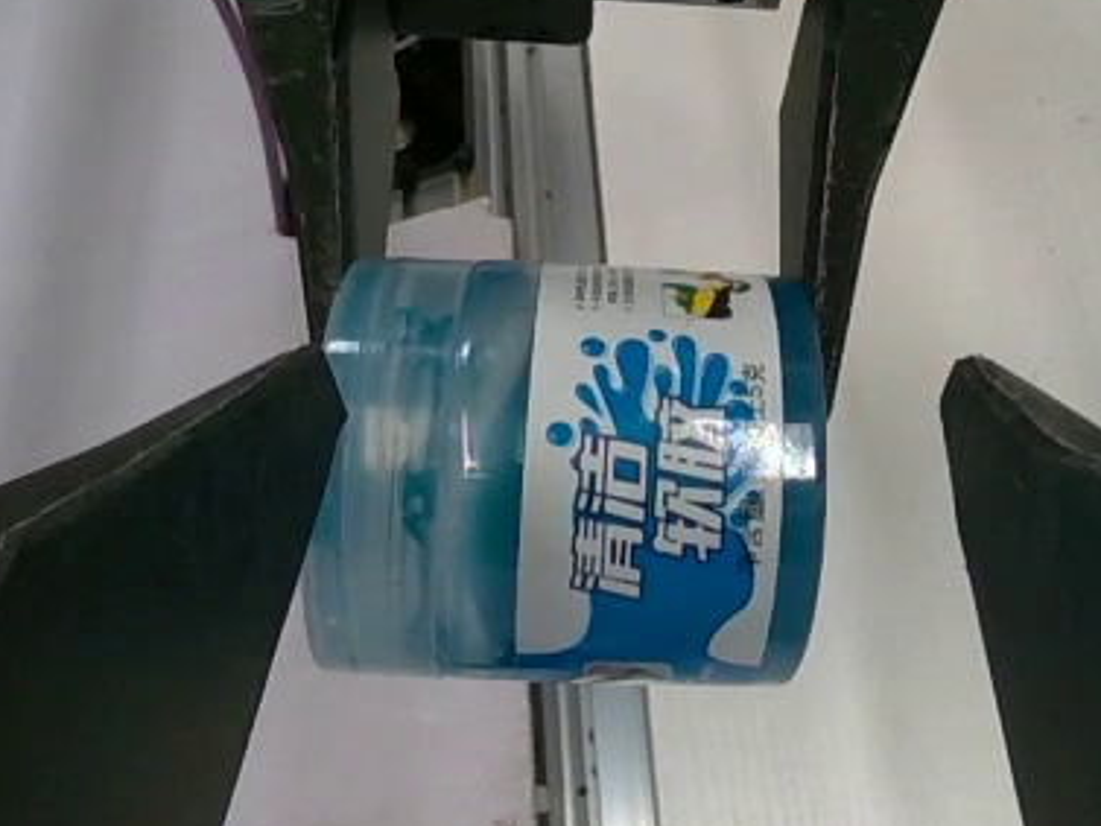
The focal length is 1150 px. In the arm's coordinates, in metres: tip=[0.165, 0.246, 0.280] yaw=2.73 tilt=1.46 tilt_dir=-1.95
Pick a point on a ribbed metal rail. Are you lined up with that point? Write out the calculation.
Ribbed metal rail: at (585, 821)
Going straight down, the gripper lands at: (655, 404)
Error right in the image ~ -0.106 m
Error up in the image ~ -0.023 m
Image right, in the arm's axes = (cos(yaw), sin(yaw)) = (cos(2.73), sin(2.73)) = (-0.916, 0.400)
Image up, in the arm's axes = (-sin(yaw), cos(yaw)) = (-0.400, -0.916)
Move = error right * image right + error up * image up = -0.106 * (-0.916, 0.400) + (-0.023) * (-0.400, -0.916) = (0.106, -0.021) m
Target = tip + move = (0.165, 0.246) + (0.106, -0.021) = (0.271, 0.225) m
Distance to move = sqrt(0.106**2 + (-0.021)**2) = 0.108 m
Lined up (within 0.02 m)? 0.108 >= 0.02, so no
